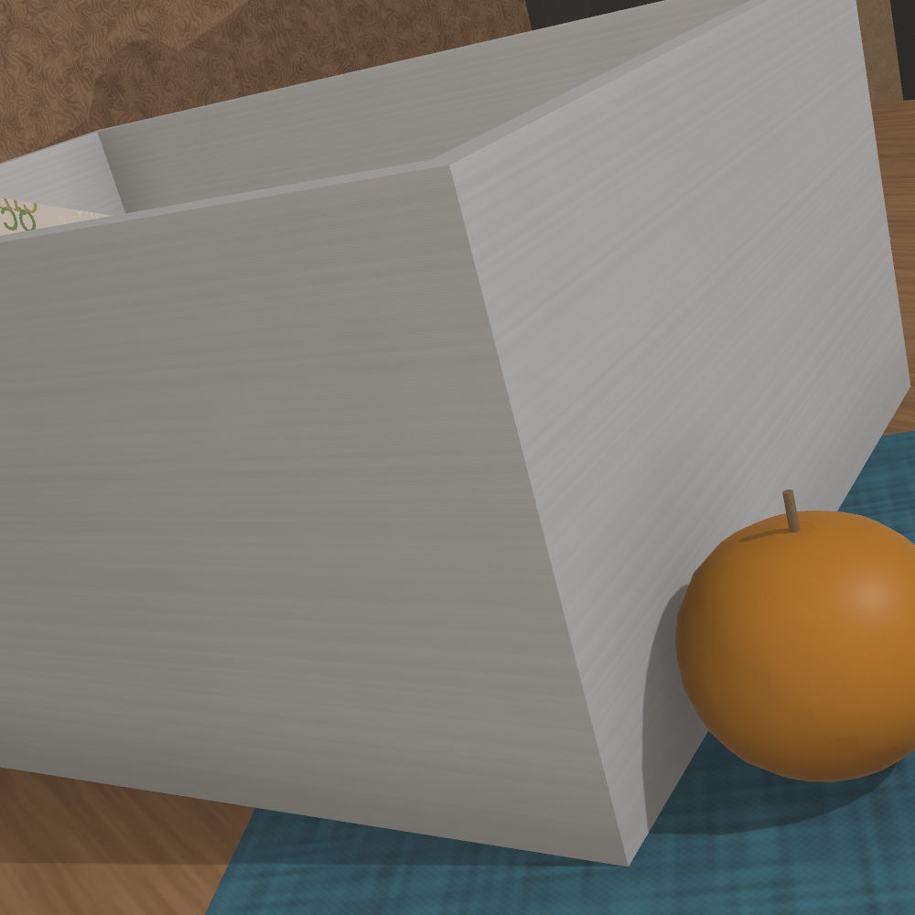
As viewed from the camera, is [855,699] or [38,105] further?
[38,105]

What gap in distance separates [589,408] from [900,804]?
119 millimetres

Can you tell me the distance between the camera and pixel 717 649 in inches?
12.11

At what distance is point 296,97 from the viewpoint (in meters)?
0.62

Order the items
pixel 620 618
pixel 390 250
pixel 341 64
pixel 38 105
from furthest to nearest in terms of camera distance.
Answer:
pixel 341 64, pixel 38 105, pixel 620 618, pixel 390 250

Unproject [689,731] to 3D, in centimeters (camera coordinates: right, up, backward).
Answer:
(6.1, -7.2, -34.8)

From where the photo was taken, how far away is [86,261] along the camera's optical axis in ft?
1.04

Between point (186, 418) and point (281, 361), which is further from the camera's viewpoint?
point (186, 418)

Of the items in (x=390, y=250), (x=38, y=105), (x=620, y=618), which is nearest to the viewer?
(x=390, y=250)

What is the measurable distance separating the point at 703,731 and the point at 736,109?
17.8cm

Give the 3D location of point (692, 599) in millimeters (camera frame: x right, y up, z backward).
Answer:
(57, -34, -321)

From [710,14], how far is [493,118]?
0.350ft

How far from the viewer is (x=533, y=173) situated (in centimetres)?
28.5

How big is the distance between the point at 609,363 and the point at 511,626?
0.07m

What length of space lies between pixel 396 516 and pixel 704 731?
11.3cm

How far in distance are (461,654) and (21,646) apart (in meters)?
0.16

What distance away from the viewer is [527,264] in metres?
0.28

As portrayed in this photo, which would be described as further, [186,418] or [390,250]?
[186,418]

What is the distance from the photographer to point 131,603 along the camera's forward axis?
36.7 centimetres

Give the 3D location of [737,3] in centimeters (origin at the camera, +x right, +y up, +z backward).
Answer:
(10.6, 17.2, -50.3)

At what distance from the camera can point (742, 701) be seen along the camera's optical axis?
11.95 inches

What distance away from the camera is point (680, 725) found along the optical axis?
34.3 cm

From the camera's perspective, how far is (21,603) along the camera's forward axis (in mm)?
394
